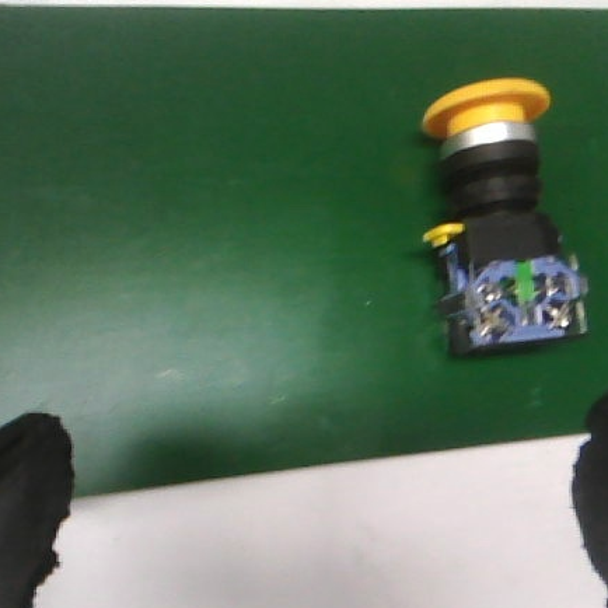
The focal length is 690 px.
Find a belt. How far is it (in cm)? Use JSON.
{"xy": [166, 212], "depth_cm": 21.7}
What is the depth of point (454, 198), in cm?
22.5
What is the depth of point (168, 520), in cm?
24.5
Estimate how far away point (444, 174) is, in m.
0.231
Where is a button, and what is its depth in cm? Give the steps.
Pixel: (502, 233)
Edges: (470, 84), (521, 345)
Apparent span = √((521 - 470)² + (345 - 84)²) = 266 px
Actual span ≈ 8.2 cm
Distance from the camera = focal length × actual span / apparent span = 690 × 8.2 / 266 = 21.3 cm
